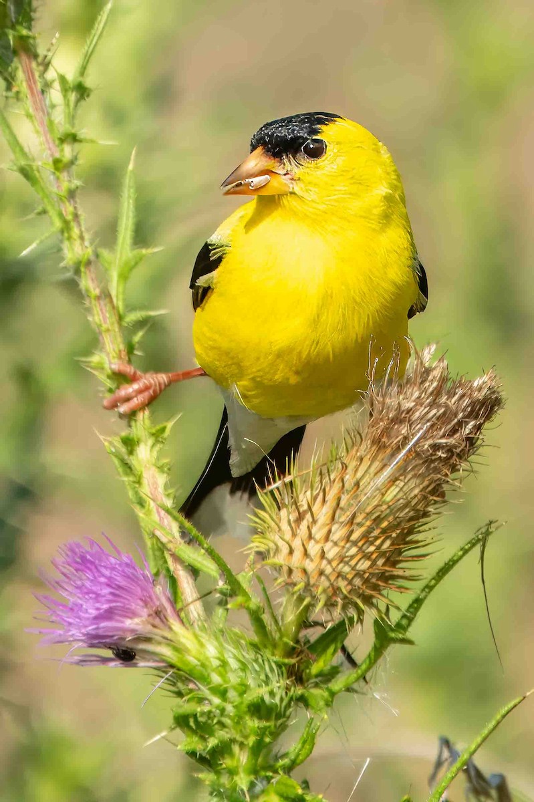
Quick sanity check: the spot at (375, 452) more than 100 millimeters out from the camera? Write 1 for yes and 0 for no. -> 1
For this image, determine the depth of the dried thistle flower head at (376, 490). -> about 272 millimeters
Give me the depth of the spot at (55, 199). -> about 281 millimeters
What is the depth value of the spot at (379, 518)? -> about 271 millimeters
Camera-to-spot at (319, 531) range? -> about 270 millimeters
